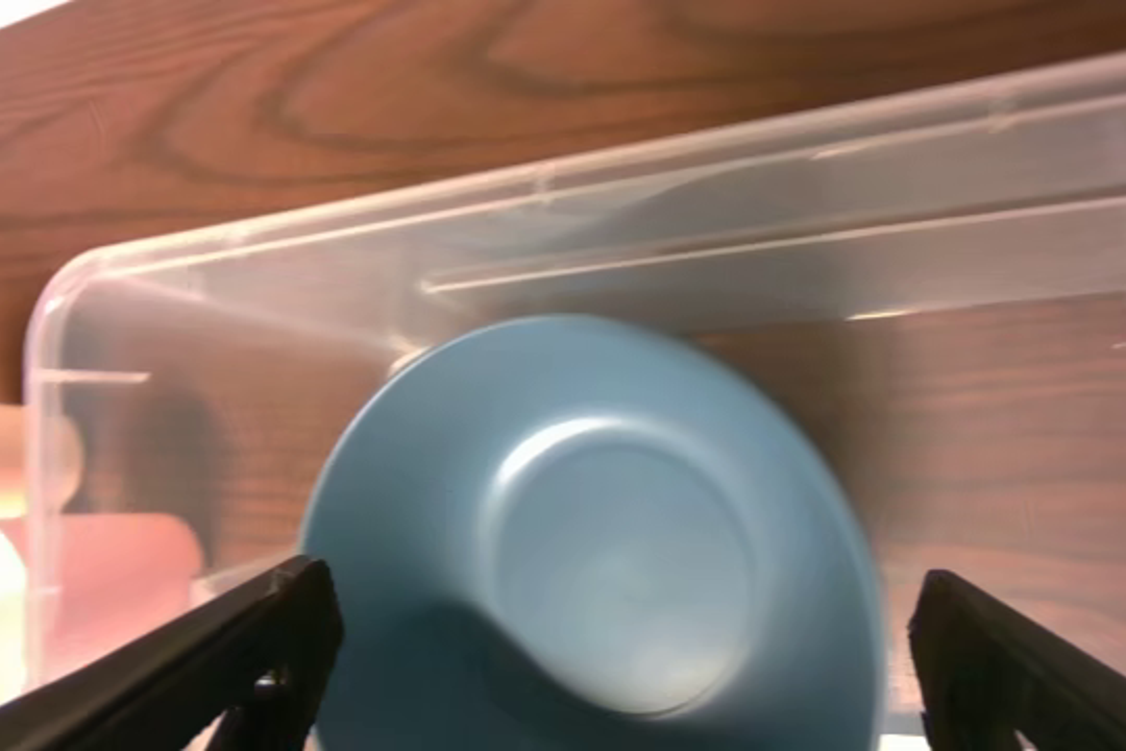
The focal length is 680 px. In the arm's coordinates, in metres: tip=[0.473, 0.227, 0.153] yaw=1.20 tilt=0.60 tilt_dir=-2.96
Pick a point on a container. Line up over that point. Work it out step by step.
Container: pixel (970, 326)
Where the gripper would land: (764, 503)
Gap right in the picture ≈ 0.068 m
Gap up in the picture ≈ 0.061 m
Picture right, in the arm's axes = (cos(yaw), sin(yaw)) = (cos(1.20), sin(1.20)) = (0.362, 0.932)
Picture up, in the arm's axes = (-sin(yaw), cos(yaw)) = (-0.932, 0.362)
Move = gap right · picture right + gap up · picture up = 0.068 · (0.362, 0.932) + 0.061 · (-0.932, 0.362) = (-0.032, 0.085) m
Target = tip + move = (0.473, 0.227) + (-0.032, 0.085) = (0.441, 0.312) m
Length of the move = √((-0.032)² + 0.085²) = 0.091 m
Lined up before the move (within 0.02 m)? 0.091 ≥ 0.02, so no
